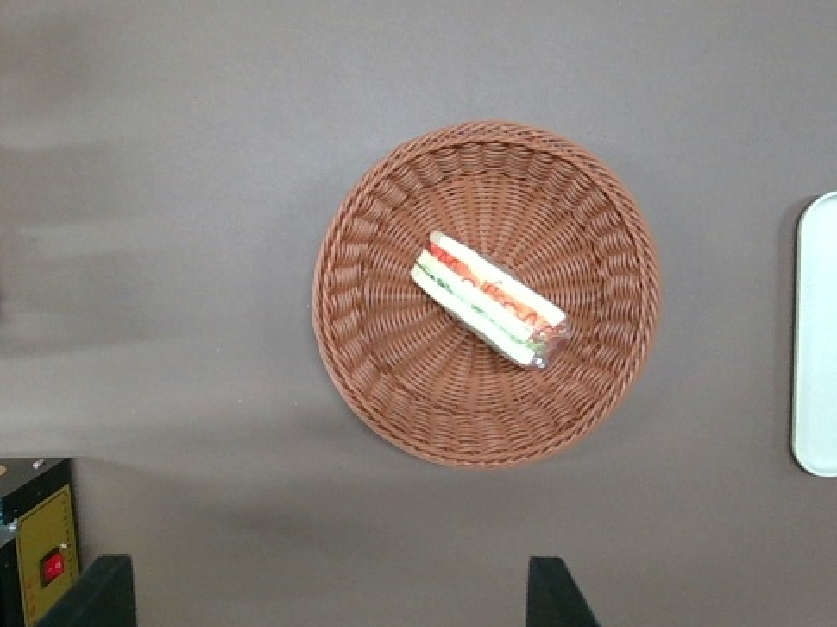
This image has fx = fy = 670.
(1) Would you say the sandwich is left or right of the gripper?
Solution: right
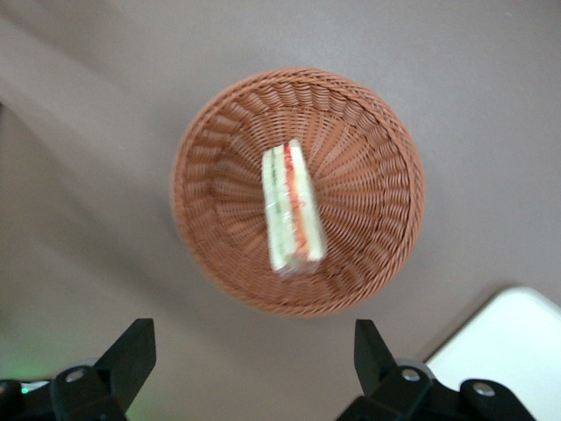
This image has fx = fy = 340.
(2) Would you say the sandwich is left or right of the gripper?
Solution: right
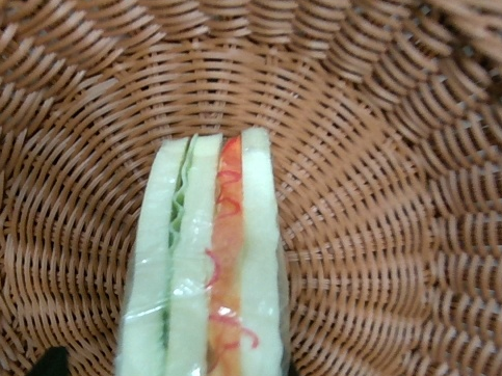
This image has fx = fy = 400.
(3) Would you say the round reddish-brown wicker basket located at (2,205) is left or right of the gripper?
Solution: left
